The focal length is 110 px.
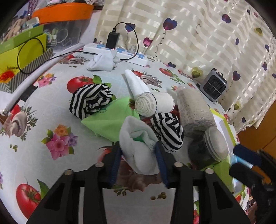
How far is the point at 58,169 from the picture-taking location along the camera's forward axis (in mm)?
98

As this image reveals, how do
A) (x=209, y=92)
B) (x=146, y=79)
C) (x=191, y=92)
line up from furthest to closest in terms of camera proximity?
1. (x=209, y=92)
2. (x=146, y=79)
3. (x=191, y=92)

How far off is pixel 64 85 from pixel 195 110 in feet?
0.91

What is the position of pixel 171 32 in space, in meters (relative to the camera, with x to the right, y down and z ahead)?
(0.145, -0.368, 0.337)

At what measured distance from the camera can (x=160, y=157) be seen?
0.09 m

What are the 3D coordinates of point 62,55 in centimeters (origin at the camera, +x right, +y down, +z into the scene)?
(-26.9, -22.0, 26.1)

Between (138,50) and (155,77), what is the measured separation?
22.7 centimetres

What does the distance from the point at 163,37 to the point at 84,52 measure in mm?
340

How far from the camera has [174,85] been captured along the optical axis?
0.35 m

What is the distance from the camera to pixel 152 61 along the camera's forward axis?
0.45 meters

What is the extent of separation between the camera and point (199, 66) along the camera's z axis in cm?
46.3

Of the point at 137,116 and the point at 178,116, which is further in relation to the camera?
the point at 178,116

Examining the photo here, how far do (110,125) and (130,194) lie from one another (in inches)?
3.94

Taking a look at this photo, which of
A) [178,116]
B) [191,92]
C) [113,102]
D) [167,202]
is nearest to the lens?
[167,202]

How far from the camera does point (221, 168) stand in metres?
0.11

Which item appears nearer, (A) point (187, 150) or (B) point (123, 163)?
(B) point (123, 163)

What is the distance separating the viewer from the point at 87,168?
0.380ft

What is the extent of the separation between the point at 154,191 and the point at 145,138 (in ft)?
0.27

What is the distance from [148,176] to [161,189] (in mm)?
31

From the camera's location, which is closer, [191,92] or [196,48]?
[191,92]

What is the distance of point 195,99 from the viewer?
0.21 metres

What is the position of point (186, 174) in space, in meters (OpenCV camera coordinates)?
(0.035, 0.042, 0.064)

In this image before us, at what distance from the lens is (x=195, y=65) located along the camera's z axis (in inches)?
18.20
